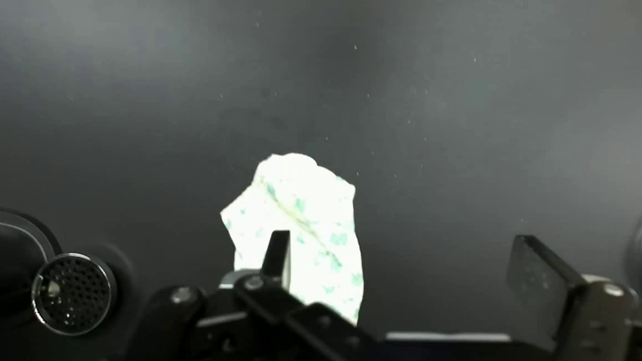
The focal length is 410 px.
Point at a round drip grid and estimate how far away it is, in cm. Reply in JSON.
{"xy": [73, 284], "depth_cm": 45.9}
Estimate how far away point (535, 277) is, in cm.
14.2
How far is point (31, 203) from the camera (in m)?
0.49
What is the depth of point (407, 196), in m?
0.49
